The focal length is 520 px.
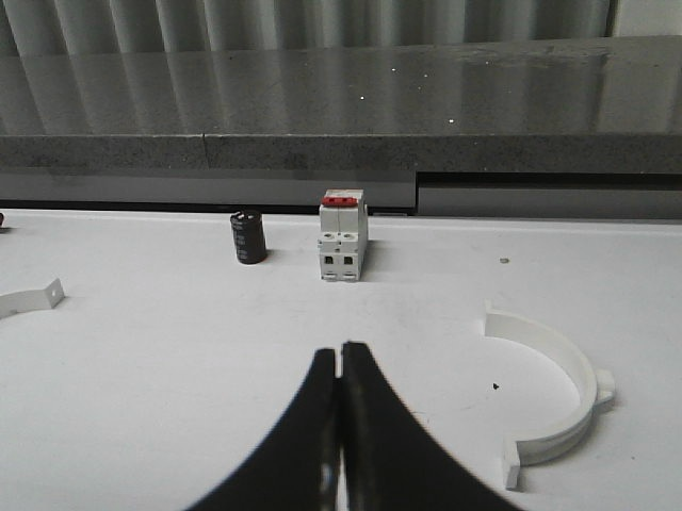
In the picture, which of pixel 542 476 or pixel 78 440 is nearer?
pixel 542 476

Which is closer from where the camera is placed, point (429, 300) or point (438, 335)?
point (438, 335)

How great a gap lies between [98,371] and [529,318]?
31.5cm

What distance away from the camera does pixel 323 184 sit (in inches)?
23.16

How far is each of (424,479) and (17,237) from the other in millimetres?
642

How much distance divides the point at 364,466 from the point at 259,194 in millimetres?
553

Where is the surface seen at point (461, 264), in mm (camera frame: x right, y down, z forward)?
(116, 20, 488)

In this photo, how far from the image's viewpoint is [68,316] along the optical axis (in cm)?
45.1

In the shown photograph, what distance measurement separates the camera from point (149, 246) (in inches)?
21.82

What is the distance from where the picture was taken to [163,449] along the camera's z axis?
0.320m

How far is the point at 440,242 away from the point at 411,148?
0.099 m

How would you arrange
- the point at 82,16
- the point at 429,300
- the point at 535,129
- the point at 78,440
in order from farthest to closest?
the point at 82,16 → the point at 535,129 → the point at 429,300 → the point at 78,440

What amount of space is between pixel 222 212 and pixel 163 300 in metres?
0.185

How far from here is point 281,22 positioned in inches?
40.19

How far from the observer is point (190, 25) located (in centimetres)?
107.8

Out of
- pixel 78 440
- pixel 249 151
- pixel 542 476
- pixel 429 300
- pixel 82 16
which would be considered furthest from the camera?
pixel 82 16

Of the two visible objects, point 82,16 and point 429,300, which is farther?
point 82,16

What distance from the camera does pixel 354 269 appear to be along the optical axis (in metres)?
0.465

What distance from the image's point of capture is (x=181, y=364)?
0.387m

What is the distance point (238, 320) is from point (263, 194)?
0.701ft

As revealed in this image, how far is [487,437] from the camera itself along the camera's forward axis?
0.315 meters

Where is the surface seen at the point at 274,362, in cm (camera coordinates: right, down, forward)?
(-4.6, 8.7, 38.4)

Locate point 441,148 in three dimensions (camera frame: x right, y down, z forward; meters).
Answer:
(0.104, -0.095, 0.525)
